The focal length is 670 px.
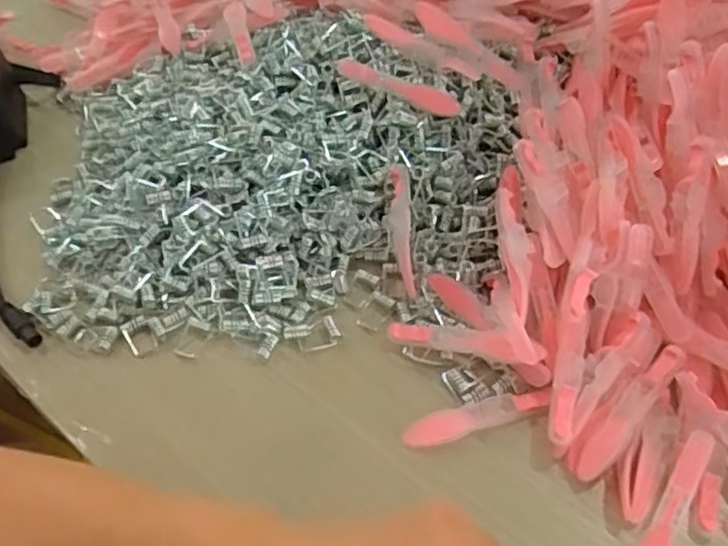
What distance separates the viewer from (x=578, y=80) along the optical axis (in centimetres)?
39.9

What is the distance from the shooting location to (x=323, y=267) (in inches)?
14.97

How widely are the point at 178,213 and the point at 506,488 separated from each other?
233 millimetres

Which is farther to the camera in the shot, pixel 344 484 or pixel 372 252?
pixel 372 252

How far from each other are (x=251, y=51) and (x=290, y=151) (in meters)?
0.09

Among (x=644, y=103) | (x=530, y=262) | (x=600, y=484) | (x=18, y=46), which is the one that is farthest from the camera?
(x=18, y=46)

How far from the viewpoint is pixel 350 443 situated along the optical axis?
325 millimetres

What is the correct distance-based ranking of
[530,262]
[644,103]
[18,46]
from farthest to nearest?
[18,46]
[644,103]
[530,262]

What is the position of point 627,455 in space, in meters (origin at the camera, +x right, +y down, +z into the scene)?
(0.118, 0.082, 0.300)

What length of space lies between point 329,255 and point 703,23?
0.834 ft

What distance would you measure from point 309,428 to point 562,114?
0.23 meters

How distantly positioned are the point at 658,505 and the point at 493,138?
217 millimetres

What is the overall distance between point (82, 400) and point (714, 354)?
1.034 ft

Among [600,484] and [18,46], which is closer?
[600,484]

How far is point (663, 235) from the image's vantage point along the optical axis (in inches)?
13.19

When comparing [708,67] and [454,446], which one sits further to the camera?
[708,67]

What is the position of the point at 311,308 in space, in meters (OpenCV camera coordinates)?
(-0.029, 0.019, 0.367)

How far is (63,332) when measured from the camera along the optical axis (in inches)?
14.60

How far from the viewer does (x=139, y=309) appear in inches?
14.63

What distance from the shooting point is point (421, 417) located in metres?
0.33

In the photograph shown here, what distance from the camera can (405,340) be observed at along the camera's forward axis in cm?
34.7

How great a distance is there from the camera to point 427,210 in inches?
15.23

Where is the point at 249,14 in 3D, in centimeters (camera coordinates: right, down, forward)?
(-8.0, -18.2, 47.0)
